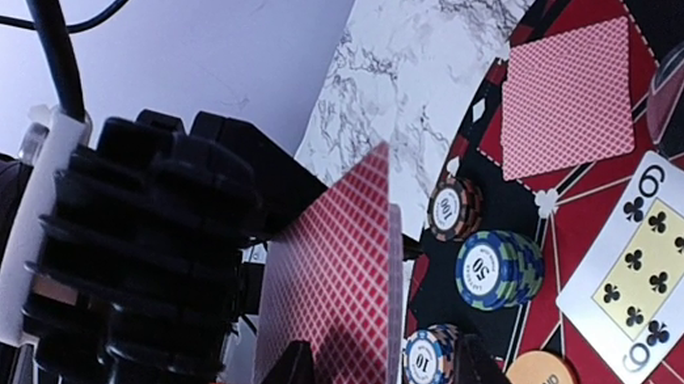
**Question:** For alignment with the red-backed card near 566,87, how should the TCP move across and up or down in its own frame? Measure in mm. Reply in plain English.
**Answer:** Lining up the fingers on the red-backed card near 566,87 means moving them 101 millimeters right and 8 millimeters up.

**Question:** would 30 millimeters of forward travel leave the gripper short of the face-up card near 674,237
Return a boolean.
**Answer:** true

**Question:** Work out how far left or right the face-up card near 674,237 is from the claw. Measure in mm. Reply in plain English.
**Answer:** Laterally, the face-up card near 674,237 lies away from the gripper tips by 122 millimeters right.

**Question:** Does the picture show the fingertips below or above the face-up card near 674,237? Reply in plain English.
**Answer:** The fingertips appear below the face-up card near 674,237 in the picture.

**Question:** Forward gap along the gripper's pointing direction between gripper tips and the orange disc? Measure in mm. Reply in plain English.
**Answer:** Along the tool axis, the orange disc sits beyond the tool tip by 58 millimeters.

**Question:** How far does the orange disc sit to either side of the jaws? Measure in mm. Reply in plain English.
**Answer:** Laterally, the orange disc lies away from the gripper tips by 79 millimeters right.

